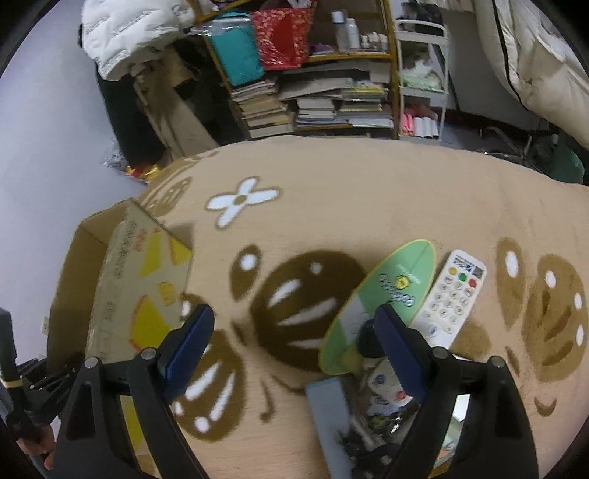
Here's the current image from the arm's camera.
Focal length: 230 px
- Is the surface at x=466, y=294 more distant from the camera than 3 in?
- Yes
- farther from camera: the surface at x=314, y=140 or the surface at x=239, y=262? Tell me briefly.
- The surface at x=314, y=140 is the farther one.
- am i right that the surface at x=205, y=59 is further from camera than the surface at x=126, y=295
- Yes
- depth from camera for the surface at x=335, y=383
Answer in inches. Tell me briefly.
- About 5.8 in from the camera.
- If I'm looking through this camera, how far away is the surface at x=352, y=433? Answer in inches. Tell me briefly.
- It's about 4.7 in away.
